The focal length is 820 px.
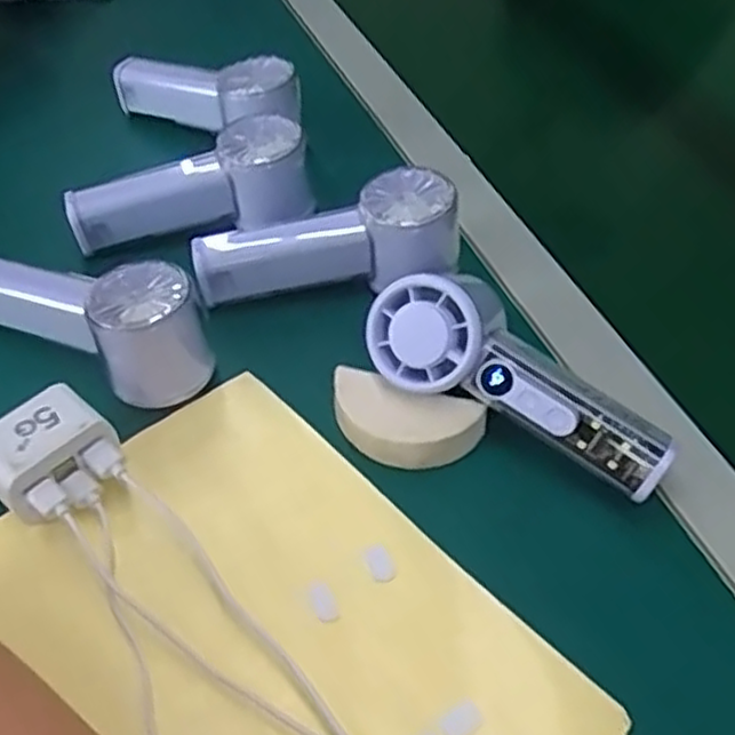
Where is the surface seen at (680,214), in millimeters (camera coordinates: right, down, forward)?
(359, -176, 979)

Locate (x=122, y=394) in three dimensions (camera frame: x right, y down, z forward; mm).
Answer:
(-130, 15, 424)

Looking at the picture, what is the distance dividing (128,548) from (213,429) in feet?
0.246

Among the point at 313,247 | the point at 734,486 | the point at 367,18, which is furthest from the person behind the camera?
the point at 367,18

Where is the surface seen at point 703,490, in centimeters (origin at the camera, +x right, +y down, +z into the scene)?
(16.1, 6.0, 40.6)

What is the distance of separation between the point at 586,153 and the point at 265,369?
1473mm

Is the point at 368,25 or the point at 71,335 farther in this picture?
the point at 368,25

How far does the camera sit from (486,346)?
1.299 ft

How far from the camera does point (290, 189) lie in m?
0.524

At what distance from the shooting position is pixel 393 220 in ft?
1.498

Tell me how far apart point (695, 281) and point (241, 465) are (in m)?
0.739

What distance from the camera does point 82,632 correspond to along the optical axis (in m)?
0.352

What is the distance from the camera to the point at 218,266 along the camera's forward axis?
46.6cm

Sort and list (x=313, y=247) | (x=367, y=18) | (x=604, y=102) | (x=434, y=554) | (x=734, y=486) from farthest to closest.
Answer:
(x=604, y=102) > (x=367, y=18) > (x=313, y=247) > (x=734, y=486) > (x=434, y=554)

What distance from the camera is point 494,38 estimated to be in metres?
1.627

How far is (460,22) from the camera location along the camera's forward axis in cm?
155.8

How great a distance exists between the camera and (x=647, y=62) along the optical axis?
167.5 centimetres

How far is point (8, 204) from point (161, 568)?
60.6 cm

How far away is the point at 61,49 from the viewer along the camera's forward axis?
744 millimetres

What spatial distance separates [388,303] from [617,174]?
1.556m

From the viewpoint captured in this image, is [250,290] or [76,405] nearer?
[76,405]

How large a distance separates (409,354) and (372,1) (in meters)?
1.126

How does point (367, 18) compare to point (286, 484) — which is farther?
point (367, 18)
